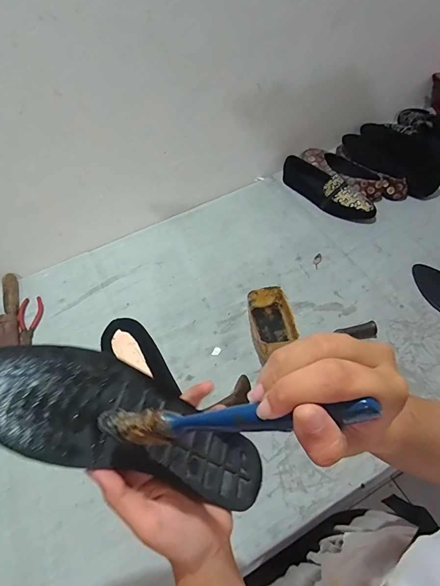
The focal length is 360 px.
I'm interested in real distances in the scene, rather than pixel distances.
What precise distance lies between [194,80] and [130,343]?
1.722ft

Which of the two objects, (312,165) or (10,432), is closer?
(10,432)

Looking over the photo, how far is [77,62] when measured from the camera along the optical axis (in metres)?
0.571

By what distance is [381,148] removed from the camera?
895 mm

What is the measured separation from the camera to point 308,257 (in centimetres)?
77.3

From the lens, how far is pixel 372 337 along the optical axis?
0.642 meters

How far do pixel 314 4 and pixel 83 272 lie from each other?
71.0 centimetres

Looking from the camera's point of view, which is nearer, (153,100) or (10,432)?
(10,432)

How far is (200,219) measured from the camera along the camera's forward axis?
0.865 m

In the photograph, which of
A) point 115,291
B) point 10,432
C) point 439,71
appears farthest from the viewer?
point 439,71

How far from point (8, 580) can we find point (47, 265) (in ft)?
1.833

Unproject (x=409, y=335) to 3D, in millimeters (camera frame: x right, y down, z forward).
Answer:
(342, 78, 642)

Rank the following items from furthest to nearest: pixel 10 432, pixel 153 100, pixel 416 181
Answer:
pixel 416 181, pixel 153 100, pixel 10 432

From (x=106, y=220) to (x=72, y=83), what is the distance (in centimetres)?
27.8

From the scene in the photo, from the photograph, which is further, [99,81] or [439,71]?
[439,71]

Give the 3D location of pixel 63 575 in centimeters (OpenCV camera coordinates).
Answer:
(-21.1, 38.2, 47.9)

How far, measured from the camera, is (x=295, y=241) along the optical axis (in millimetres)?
801

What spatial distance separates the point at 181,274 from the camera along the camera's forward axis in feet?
2.545

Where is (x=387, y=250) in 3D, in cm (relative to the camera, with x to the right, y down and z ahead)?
(35.9, -9.1, 76.4)

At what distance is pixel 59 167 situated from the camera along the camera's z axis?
0.681 meters

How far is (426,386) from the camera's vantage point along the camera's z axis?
0.584 m

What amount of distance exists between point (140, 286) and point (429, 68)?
94.5 cm

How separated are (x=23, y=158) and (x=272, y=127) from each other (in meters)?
0.536
